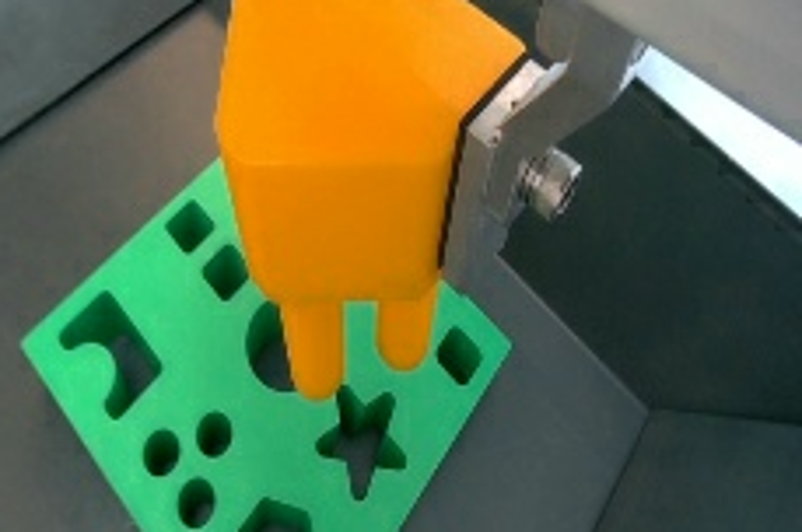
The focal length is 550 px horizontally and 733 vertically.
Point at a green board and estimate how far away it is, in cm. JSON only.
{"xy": [166, 362], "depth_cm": 34.8}
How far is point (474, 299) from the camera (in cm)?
45.0
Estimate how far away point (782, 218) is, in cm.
32.3
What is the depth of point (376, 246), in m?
0.13
